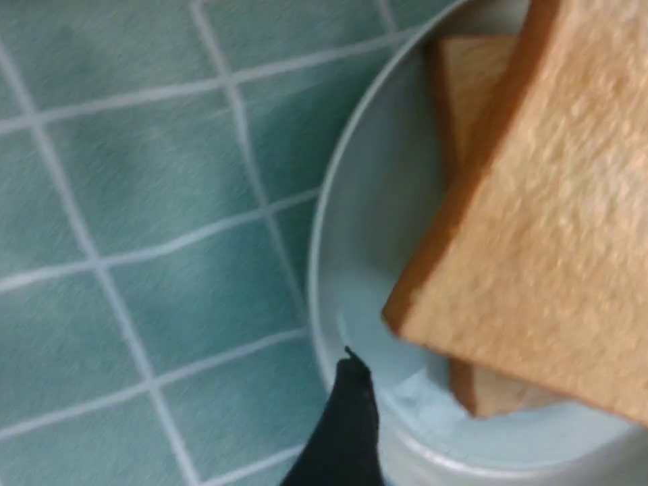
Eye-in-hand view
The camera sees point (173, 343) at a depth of 15.8 cm.
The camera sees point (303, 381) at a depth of 17.1 cm.
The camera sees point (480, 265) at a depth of 14.7 cm.
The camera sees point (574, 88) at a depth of 14.3 cm.
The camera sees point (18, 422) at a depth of 14.9 cm.
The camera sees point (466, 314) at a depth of 14.9 cm.
